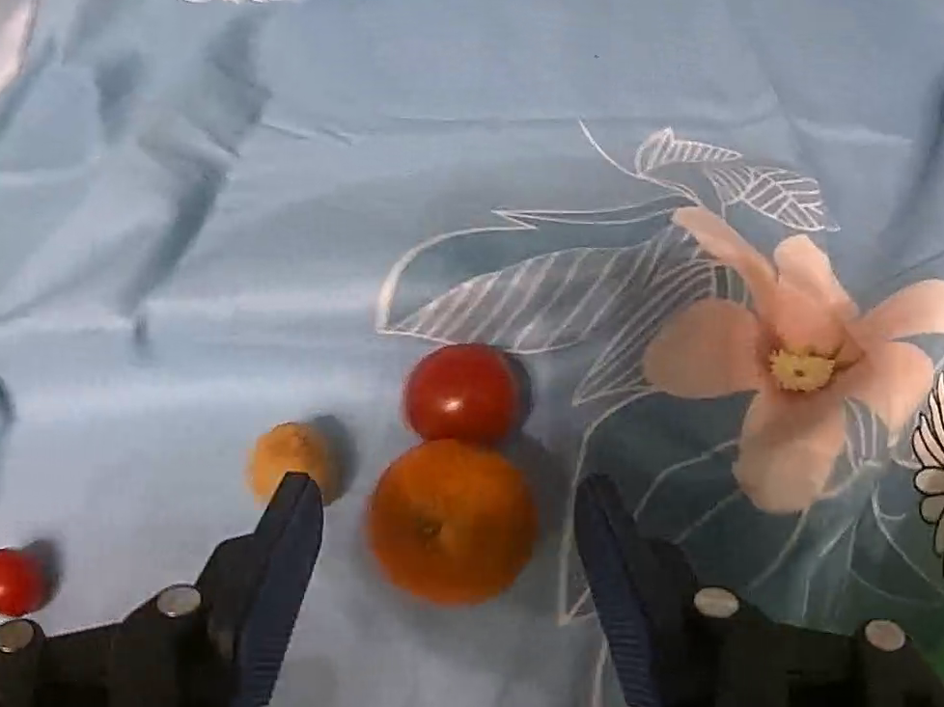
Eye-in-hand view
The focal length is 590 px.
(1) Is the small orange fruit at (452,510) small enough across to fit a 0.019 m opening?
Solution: No.
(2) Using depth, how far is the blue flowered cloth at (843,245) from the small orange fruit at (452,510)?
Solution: 0.164 m.
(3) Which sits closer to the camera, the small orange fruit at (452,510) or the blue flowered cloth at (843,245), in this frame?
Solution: The small orange fruit.
